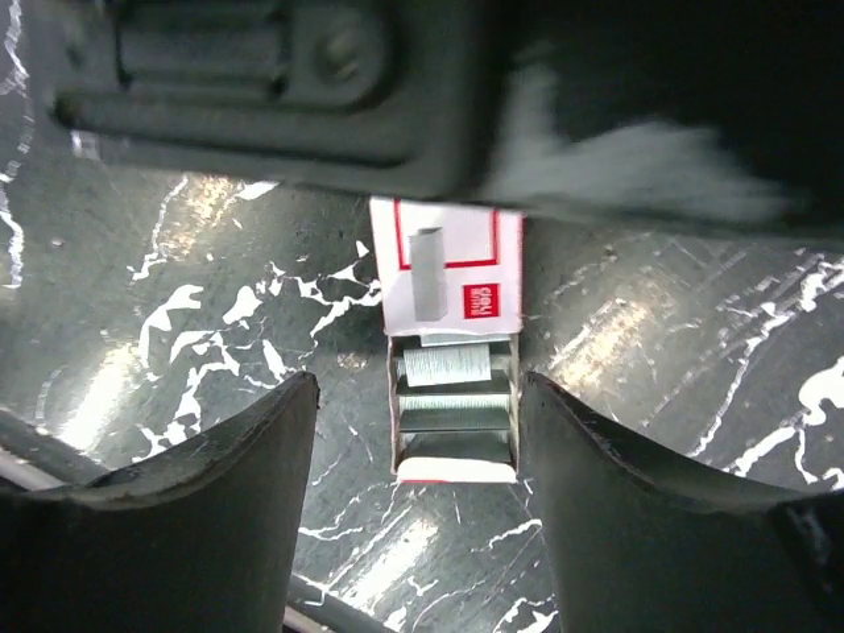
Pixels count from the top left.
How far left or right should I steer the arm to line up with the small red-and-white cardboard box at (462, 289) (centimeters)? right 1.1 centimeters
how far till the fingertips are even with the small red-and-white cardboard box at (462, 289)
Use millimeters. ~17 millimeters
